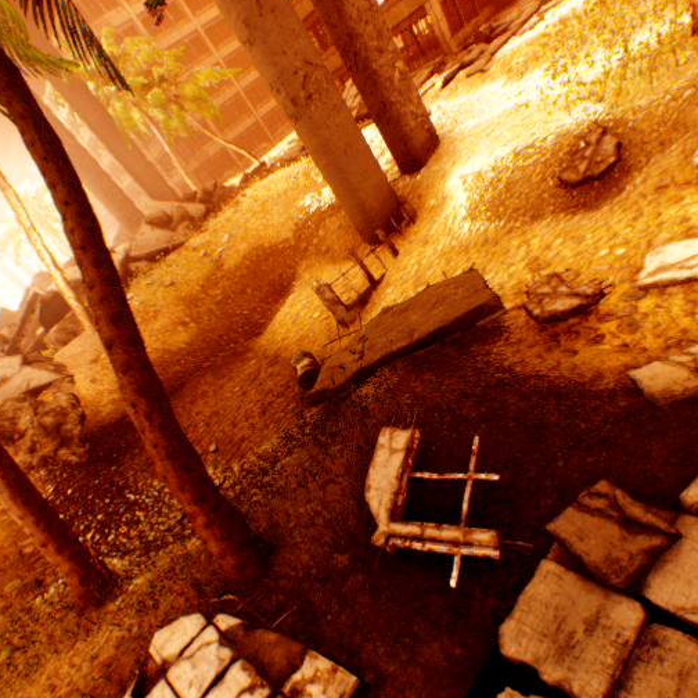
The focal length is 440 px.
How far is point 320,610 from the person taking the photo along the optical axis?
4.43 m

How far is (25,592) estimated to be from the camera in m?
7.38

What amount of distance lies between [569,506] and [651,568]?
2.44 feet

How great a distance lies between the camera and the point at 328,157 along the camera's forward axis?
13.5 metres

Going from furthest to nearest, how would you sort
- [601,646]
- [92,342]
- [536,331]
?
[92,342] > [536,331] > [601,646]

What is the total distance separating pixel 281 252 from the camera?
17.9 m

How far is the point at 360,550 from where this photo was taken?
4861 millimetres

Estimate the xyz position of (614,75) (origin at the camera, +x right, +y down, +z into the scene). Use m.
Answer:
(6.25, -6.39, 10.77)

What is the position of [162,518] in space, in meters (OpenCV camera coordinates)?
(-3.62, 3.32, 8.48)

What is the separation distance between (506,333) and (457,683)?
524 centimetres

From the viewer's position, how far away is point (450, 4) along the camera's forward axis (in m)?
36.3

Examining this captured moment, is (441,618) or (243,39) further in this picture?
(243,39)

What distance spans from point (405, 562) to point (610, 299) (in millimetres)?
5092

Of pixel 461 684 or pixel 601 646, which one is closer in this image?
pixel 601 646

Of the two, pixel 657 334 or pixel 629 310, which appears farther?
pixel 629 310

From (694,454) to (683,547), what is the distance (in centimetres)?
103

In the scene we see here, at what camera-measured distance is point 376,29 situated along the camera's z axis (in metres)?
13.9

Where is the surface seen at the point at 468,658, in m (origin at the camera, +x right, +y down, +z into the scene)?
(1.01, 2.62, 3.55)

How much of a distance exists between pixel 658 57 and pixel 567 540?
1056cm

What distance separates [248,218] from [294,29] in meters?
8.47

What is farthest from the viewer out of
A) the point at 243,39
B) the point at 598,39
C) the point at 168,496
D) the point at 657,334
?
the point at 598,39

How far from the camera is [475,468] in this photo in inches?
201

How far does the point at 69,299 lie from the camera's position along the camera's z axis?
15.9 meters
